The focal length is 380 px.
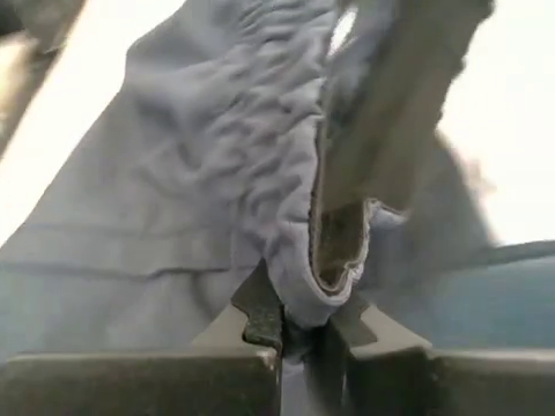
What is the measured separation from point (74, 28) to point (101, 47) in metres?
0.025

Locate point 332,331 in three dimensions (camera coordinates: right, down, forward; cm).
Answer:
(0.9, 2.2, 6.6)

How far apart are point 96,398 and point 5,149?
253 mm

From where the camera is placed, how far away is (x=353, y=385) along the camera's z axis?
0.057 metres

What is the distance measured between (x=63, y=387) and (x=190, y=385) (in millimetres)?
12

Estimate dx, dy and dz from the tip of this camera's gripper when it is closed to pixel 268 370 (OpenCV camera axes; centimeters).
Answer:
(-0.3, -0.4, -7.5)

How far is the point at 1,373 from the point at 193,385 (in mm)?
18

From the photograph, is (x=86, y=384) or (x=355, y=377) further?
(x=355, y=377)

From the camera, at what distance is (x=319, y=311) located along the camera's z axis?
0.074m

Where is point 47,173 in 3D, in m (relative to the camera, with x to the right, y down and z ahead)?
(-0.145, -0.022, 0.225)

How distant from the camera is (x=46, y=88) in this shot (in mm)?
242

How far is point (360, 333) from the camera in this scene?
0.064 m

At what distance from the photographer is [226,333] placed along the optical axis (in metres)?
0.063

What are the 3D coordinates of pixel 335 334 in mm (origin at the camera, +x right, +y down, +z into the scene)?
(10, 22, 65)

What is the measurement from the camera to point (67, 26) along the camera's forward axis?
0.250 m

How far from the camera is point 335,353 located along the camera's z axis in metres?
0.065

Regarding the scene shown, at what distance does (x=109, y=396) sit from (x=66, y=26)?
29.0cm

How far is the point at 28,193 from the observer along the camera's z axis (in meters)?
0.219

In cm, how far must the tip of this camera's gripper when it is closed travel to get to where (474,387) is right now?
7.6

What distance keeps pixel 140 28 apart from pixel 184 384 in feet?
0.967

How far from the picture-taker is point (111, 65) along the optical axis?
25.7 cm
